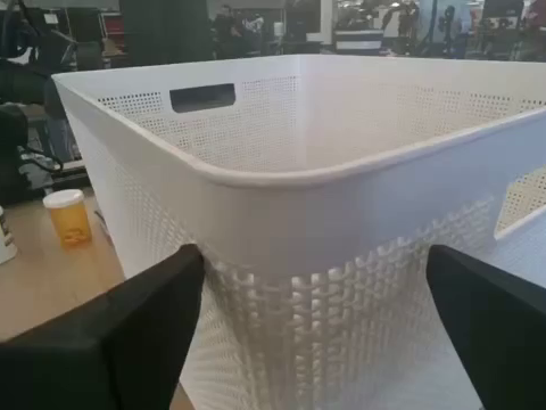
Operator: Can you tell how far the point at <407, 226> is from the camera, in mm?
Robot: I'd estimate 102 millimeters.
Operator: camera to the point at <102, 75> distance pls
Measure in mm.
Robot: Roughly 357 millimeters.
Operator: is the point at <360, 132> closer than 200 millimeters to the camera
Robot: No.
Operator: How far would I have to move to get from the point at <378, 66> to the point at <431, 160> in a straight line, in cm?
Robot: It comes to 32.5 centimeters.
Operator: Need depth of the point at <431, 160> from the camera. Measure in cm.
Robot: I'd estimate 9.7 centimeters.
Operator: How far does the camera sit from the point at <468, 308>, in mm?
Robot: 86 millimeters from the camera.
